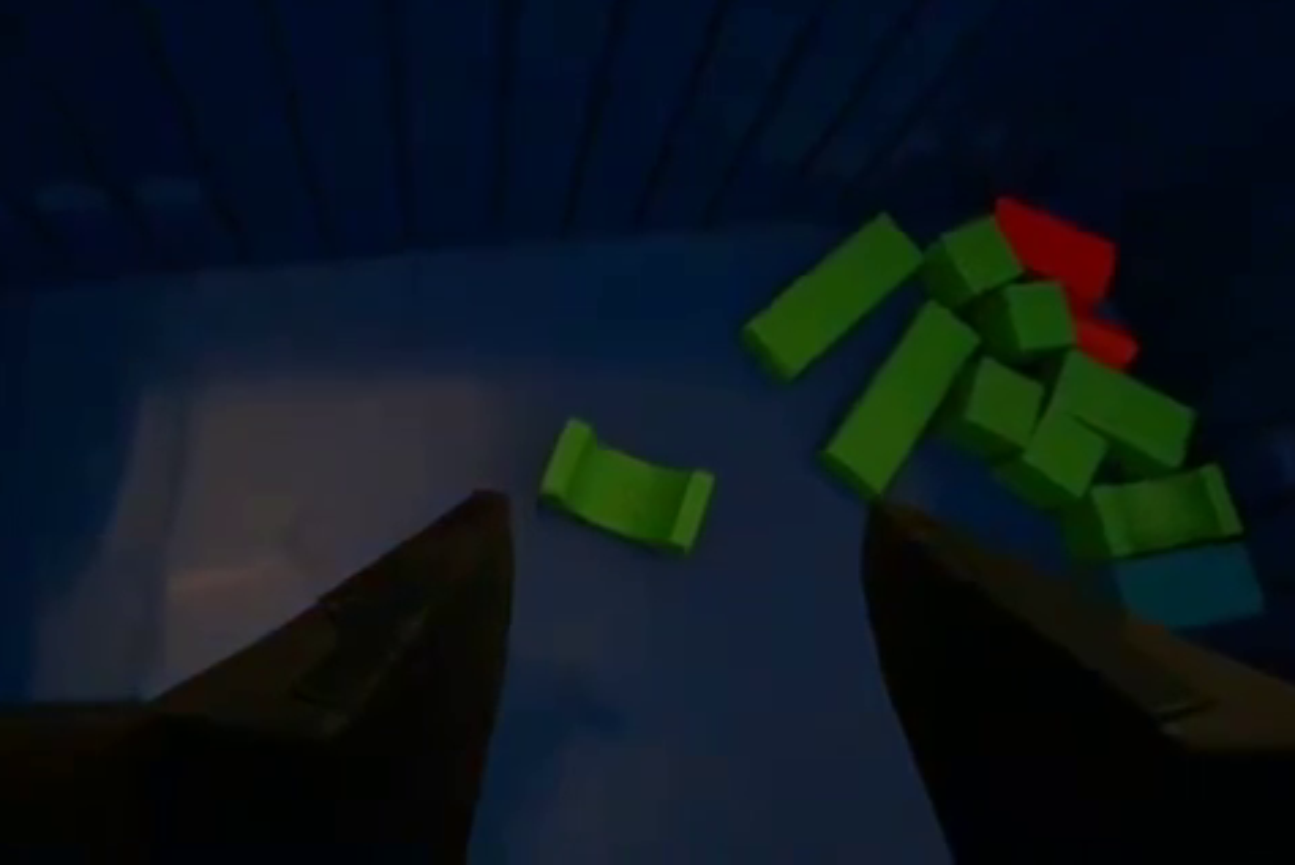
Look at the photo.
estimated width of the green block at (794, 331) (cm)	3.0
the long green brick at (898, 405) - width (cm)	3.0
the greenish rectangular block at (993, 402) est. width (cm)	3.3
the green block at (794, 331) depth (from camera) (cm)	36.6
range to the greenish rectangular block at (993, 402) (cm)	35.7
